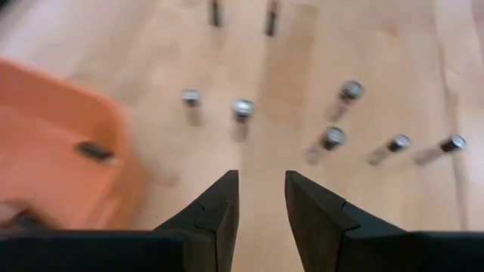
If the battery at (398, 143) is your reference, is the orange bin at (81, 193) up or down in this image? Down
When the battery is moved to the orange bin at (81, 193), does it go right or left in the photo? Left
